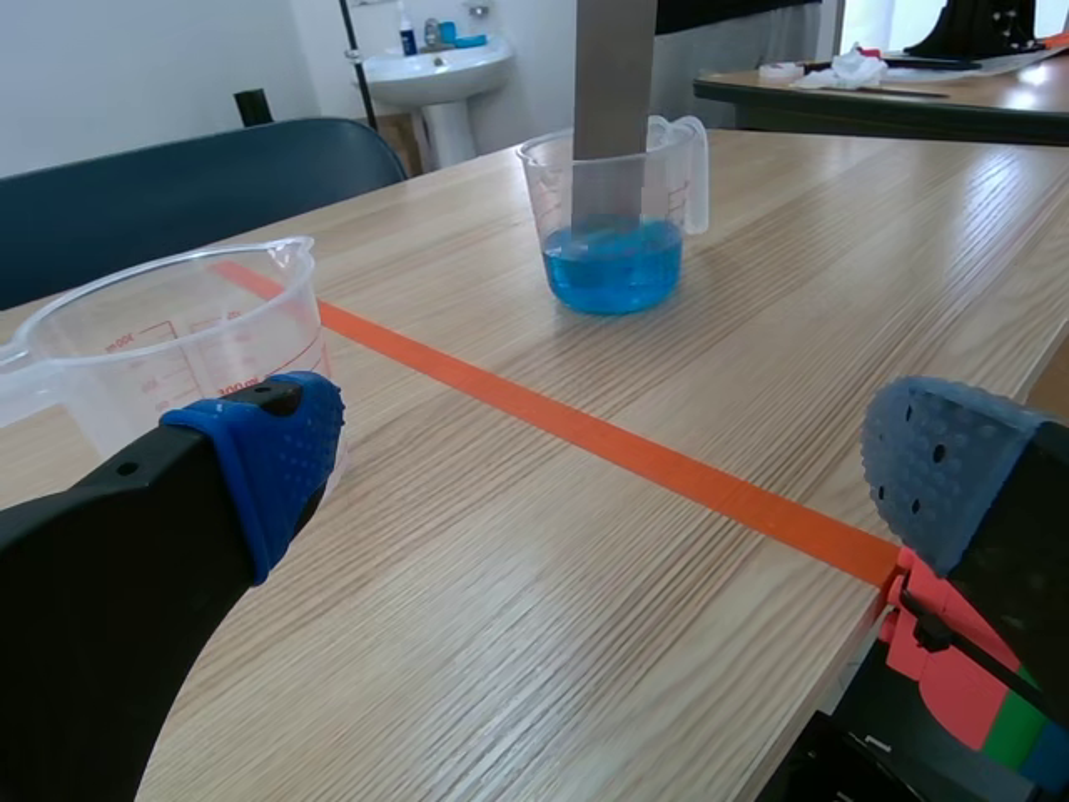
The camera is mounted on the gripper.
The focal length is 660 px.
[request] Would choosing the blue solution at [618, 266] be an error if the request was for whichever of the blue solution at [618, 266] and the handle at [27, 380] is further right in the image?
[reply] no
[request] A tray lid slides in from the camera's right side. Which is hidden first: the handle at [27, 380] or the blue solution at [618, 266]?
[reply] the blue solution
